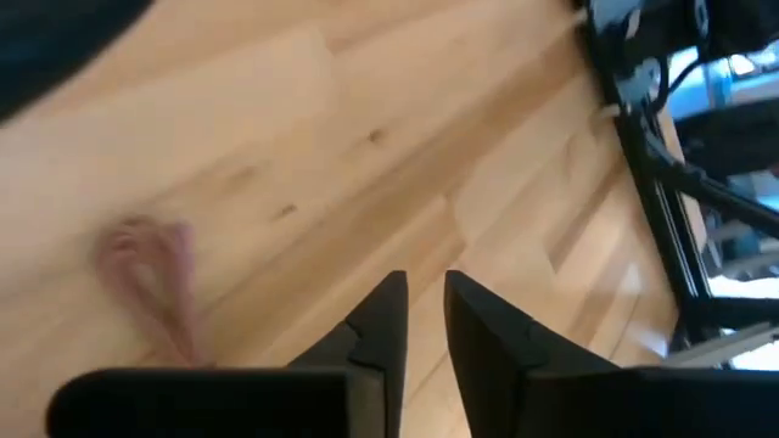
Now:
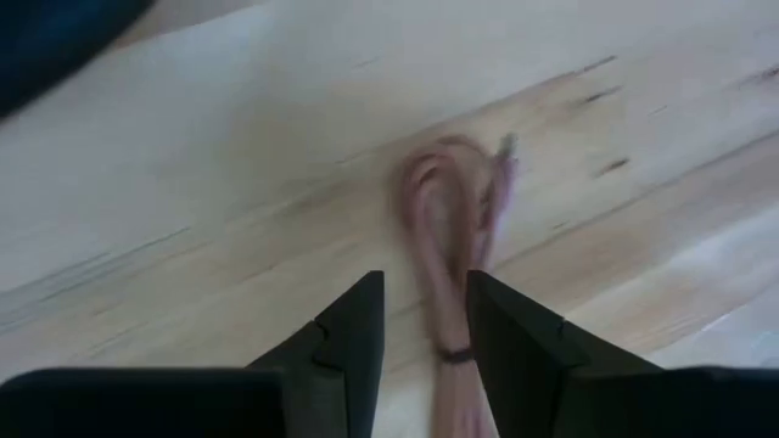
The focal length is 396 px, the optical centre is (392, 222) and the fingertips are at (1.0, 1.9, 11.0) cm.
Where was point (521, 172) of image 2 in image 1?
[199, 235]
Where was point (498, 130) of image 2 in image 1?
[177, 205]
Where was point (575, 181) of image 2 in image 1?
[255, 228]
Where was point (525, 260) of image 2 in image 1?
[223, 305]
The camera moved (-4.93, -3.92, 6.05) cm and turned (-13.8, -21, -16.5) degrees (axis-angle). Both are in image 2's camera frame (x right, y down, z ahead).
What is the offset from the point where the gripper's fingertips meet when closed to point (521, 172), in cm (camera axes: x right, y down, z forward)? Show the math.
In image 1: (199, 235)
Lens distortion: small
Without the rotation = (199, 235) rotated by (13.8, 21, 16.5) degrees = (370, 110)
Parallax in x = 370 - 521 = -151 px
Pixels from centre = 370 - 392 = -22 px
Depth = (focal length * move right - pixels from centre * move ahead) / parallax = (396 * (-4.93) - (-22) * 6.05) / (-151) = (-1952.28 - (-133.1)) / (-151) = -1819.18 / (-151) = 12.0 cm
Right of the camera = (x - centre x) * depth / focal length = (521 - 392) * 12.0 / 396 = 3.9 cm
Down from the camera = (y - centre y) * depth / focal length = (172 - 222) * 12.0 / 396 = -1.5 cm
From the fingertips = (right, down, depth) - fingertips = (3.9, -1.5, 12.0) - (1.0, 1.9, 11.0) = (2.9, -3.4, 1.0) cm
Between the fingers? no
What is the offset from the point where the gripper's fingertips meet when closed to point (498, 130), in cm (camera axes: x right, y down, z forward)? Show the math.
In image 1: (177, 205)
Lens distortion: small
Without the rotation = (177, 205) rotated by (13.8, 21, 16.5) degrees = (358, 77)
Parallax in x = 358 - 498 = -140 px
Pixels from centre = 358 - 392 = -34 px
Depth = (focal length * move right - pixels from centre * move ahead) / parallax = (396 * (-4.93) - (-34) * 6.05) / (-140) = (-1952.28 - (-205.7)) / (-140) = -1746.58 / (-140) = 12.5 cm
Right of the camera = (x - centre x) * depth / focal length = (498 - 392) * 12.5 / 396 = 3.3 cm
Down from the camera = (y - centre y) * depth / focal length = (130 - 222) * 12.5 / 396 = -2.9 cm
From the fingertips = (right, down, depth) - fingertips = (3.3, -2.9, 12.5) - (1.0, 1.9, 11.0) = (2.3, -4.8, 1.5) cm
Between the fingers? no
